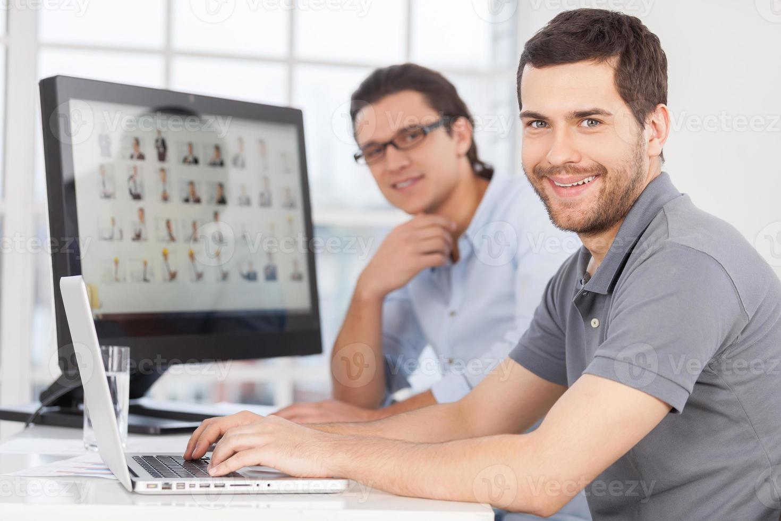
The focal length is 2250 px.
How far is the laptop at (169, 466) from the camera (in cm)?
209.3
